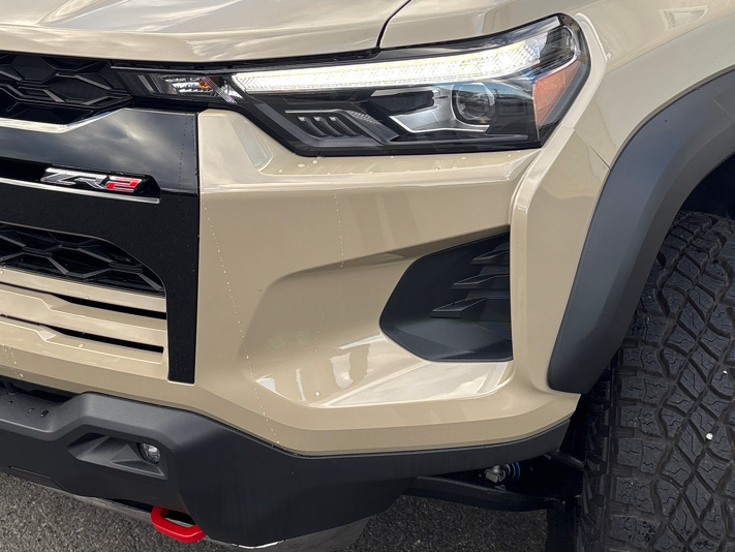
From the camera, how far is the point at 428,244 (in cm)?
157

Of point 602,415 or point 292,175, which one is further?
point 602,415

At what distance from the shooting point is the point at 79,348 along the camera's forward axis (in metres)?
1.71

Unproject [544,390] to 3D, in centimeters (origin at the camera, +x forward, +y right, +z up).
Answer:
(164, 25, -16)

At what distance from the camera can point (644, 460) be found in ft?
6.00

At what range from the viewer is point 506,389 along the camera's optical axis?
5.32ft

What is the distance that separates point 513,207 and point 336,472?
0.45m

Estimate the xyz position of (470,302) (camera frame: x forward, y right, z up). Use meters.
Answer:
(1.63, 0.14, -0.04)

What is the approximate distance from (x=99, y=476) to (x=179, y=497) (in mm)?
128

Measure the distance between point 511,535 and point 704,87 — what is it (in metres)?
1.15

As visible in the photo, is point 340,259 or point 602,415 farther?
point 602,415

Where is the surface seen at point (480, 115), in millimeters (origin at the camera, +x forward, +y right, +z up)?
(1571, 152, 217)

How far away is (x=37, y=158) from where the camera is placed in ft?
5.38

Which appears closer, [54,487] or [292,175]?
[292,175]

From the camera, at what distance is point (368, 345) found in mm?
1630

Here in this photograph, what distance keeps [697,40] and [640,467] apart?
68 centimetres

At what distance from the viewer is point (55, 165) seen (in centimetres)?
163

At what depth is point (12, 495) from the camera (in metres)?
2.75

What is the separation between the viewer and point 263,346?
162cm

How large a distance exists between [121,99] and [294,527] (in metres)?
0.66

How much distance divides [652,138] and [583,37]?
0.19 metres
